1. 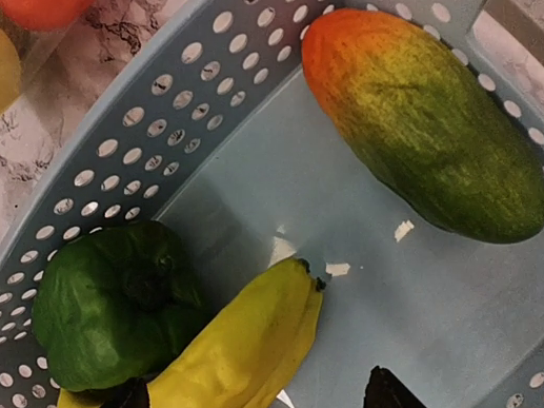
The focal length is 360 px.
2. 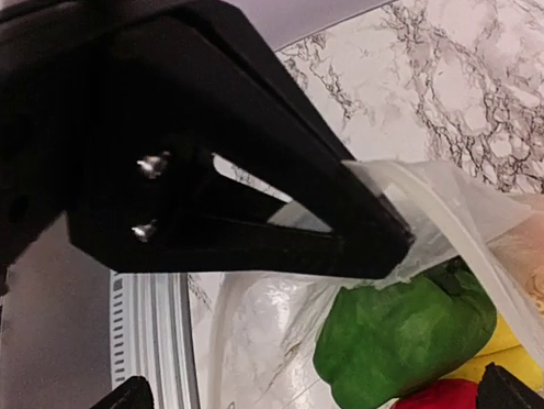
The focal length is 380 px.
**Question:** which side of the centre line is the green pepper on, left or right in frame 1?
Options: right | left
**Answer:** left

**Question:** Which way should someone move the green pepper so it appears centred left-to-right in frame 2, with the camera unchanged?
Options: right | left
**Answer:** left

